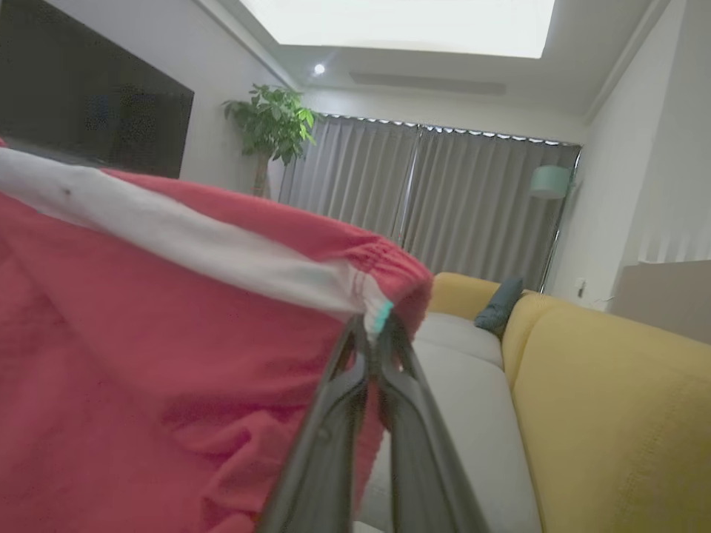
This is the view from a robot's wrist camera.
Operator: How far does the yellow sofa at (635, 415) lie from the point of view of this shot?
Robot: 0.45 metres.
Operator: For this image, determine the depth of the surface at (633, 125).
Robot: 1.90 metres.
Operator: Checking: how far is the surface at (580, 133) from my camera right now?
Robot: 3.37 metres.
Operator: Tell me the distance between the camera and the surface at (600, 512).
Robot: 0.44 metres.
Operator: Tell me: the surface at (207, 158) or the surface at (480, 327), which is nearer the camera?
Robot: The surface at (480, 327).
